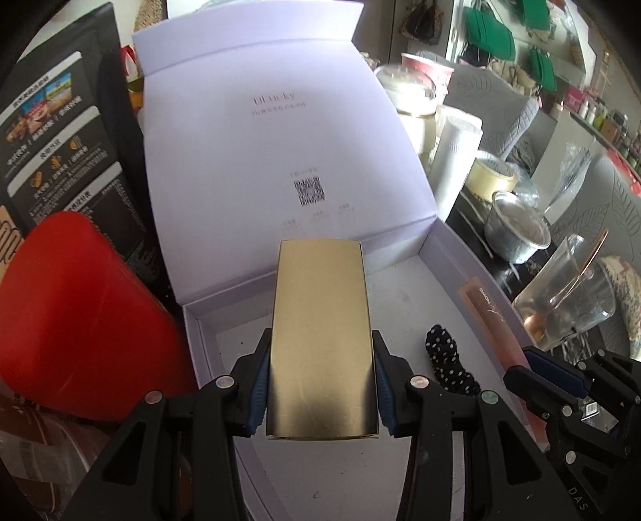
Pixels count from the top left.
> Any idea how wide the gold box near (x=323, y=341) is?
4.3cm
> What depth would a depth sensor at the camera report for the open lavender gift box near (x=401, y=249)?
21.4cm
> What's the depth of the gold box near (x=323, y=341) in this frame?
10.0cm
